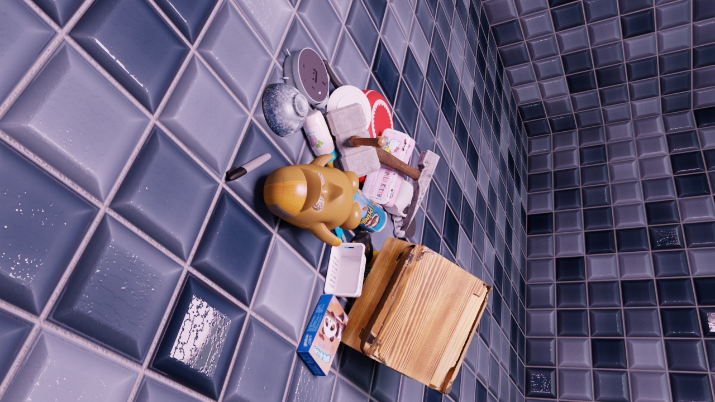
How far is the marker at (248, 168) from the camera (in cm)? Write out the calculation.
Edges: (225, 178), (271, 155)
Physical size across the line of sight ≈ 9.6 cm
Size in pixels = √((271 - 225)² + (178 - 155)²) = 51 px
Focal length ≈ 510 px
Distance = focal length · physical size / size in pixels = 510 · 9.6 / 51 = 96.0 cm
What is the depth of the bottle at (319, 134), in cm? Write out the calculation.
Edges: (309, 111), (332, 166)
Physical size across the line of sight ≈ 13.5 cm
Size in pixels = √((332 - 309)² + (166 - 111)²) = 60 px
Distance = focal length · physical size / size in pixels = 510 · 13.5 / 60 = 114.8 cm
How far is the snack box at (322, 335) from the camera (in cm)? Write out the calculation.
Edges: (336, 298), (309, 369)
Physical size across the line of sight ≈ 16.3 cm
Size in pixels = √((336 - 309)² + (369 - 298)²) = 76 px
Distance = focal length · physical size / size in pixels = 510 · 16.3 / 76 = 109.4 cm
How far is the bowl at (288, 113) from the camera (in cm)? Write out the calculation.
Edges: (285, 83), (285, 137)
Physical size across the line of sight ≈ 11.2 cm
Size in pixels = 137 - 83 = 54 px
Distance = focal length · physical size / size in pixels = 510 · 11.2 / 54 = 105.8 cm
